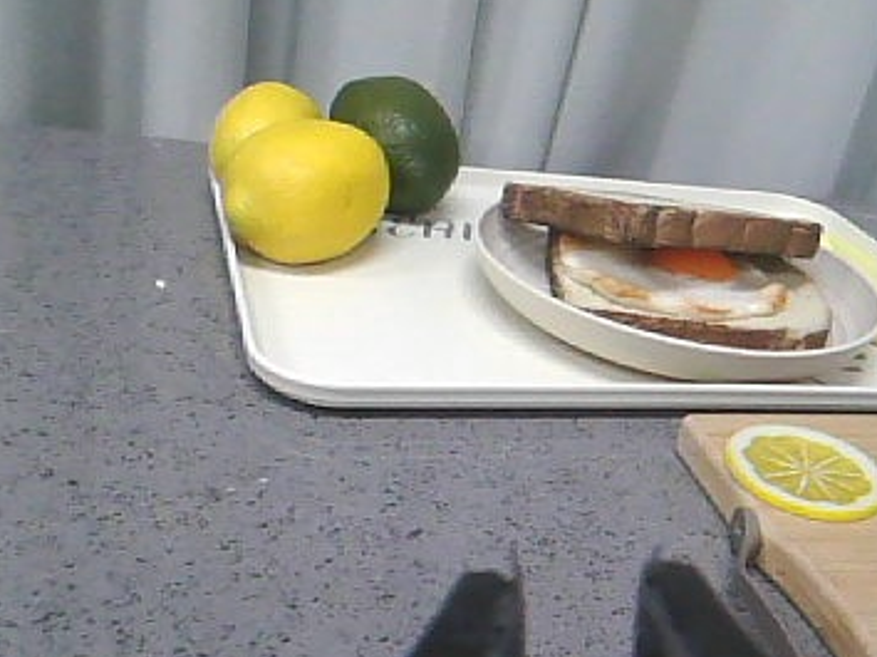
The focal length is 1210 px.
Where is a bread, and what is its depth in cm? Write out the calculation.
Position in the image: (598, 216)
Edges: (500, 205), (818, 243)
Apparent size = sqrt((818 - 500)**2 + (243 - 205)**2) = 320 px
Physical size ~ 15.3 cm
Distance from the camera = focal length * physical size / apparent size = 1210 * 15.3 / 320 = 57.9 cm
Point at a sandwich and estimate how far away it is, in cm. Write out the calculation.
Position in the image: (697, 273)
Edges: (546, 252), (819, 290)
Apparent size = sqrt((819 - 546)**2 + (290 - 252)**2) = 276 px
Physical size ~ 13.7 cm
Distance from the camera = focal length * physical size / apparent size = 1210 * 13.7 / 276 = 60.1 cm
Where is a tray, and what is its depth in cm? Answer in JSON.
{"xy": [400, 323], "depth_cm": 52.3}
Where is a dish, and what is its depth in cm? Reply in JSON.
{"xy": [541, 303], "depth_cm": 51.4}
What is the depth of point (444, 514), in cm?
39.8
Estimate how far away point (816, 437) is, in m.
0.460
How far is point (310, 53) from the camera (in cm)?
71.8
